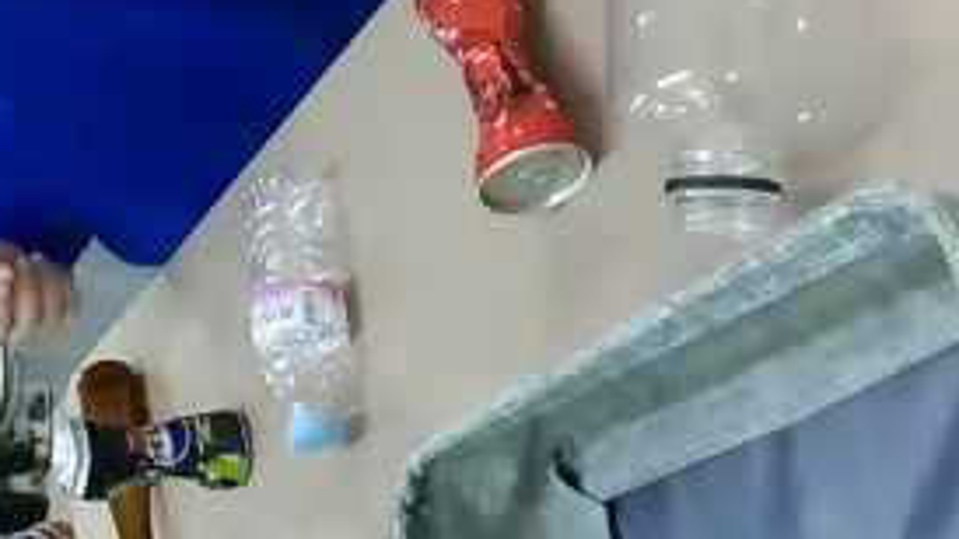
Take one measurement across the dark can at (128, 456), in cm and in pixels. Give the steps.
Actual span ≈ 13.4 cm
Edges: (53, 460), (249, 450)
Apparent span = √((249 - 53)² + (460 - 450)²) = 196 px
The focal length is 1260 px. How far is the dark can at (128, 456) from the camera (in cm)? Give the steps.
Depth = focal length · actual span / apparent span = 1260 · 13.4 / 196 = 86.1 cm
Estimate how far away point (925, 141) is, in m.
0.379
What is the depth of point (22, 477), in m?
4.794
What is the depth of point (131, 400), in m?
1.081
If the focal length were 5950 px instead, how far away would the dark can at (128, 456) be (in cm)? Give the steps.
Depth = focal length · actual span / apparent span = 5950 · 13.4 / 196 = 406.8 cm
